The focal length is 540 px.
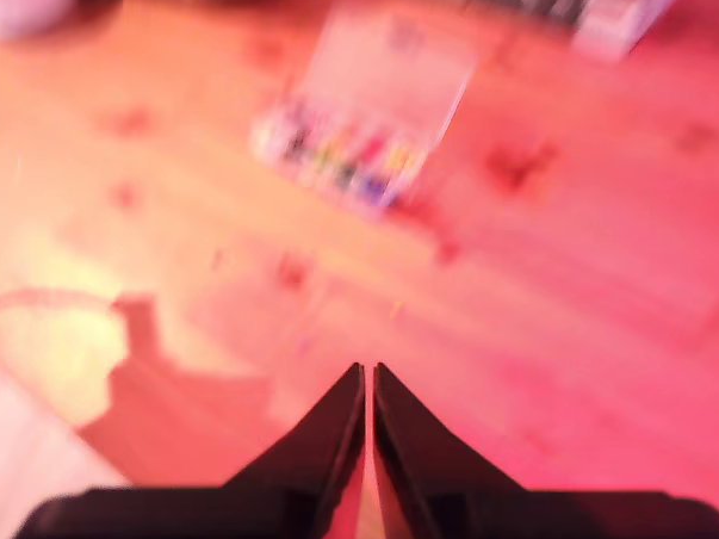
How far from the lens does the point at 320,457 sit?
0.087 metres

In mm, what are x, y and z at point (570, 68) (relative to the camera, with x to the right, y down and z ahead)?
(165, -157, 424)

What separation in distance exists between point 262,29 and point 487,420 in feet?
1.308

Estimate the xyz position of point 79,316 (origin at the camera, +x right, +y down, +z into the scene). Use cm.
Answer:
(-18.1, 3.0, 35.0)

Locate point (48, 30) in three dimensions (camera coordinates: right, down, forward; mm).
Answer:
(-310, -238, 537)

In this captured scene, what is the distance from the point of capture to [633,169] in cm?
36.4

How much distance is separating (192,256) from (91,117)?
188 millimetres

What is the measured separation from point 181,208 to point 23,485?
0.644 ft

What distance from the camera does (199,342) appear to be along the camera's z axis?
13.01 inches

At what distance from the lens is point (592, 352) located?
300 millimetres

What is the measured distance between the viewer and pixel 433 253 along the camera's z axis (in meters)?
0.346

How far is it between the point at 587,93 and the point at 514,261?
0.164 m

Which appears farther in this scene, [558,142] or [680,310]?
[558,142]

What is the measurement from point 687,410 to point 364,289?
185 millimetres

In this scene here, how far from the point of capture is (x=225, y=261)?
1.182 feet

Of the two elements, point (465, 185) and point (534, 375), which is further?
point (465, 185)

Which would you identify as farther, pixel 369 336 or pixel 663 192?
pixel 663 192

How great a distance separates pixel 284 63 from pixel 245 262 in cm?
20.5

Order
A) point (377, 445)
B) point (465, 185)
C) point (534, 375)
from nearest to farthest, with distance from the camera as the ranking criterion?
point (377, 445)
point (534, 375)
point (465, 185)

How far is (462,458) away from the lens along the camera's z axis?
3.40 inches

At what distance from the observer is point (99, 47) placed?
1.674ft

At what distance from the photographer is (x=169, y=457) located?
0.295 meters

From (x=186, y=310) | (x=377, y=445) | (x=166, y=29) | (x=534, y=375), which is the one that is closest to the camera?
(x=377, y=445)
